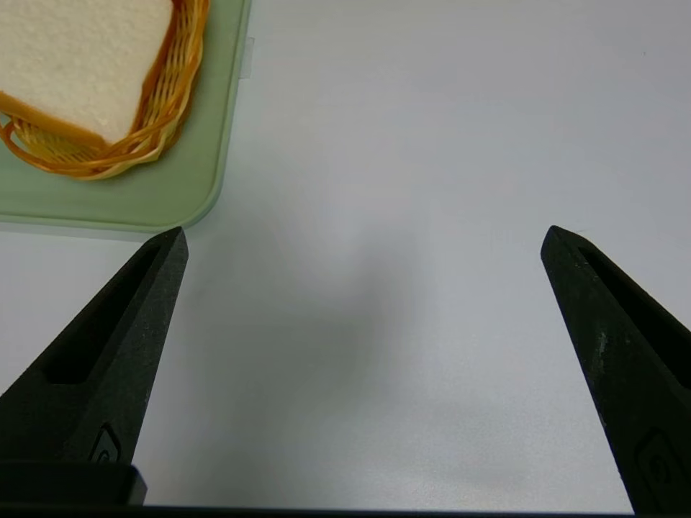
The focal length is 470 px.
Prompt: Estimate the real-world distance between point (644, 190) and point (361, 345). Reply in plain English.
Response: Close to 18.1 centimeters.

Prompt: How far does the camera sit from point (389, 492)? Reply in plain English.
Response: 22.9 centimeters, roughly.

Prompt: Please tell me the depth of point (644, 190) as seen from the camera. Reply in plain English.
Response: It's about 26.9 centimeters away.

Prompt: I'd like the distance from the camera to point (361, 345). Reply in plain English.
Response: I'd estimate 24.7 centimeters.

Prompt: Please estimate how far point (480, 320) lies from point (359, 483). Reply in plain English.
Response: Looks like 10.3 centimeters.

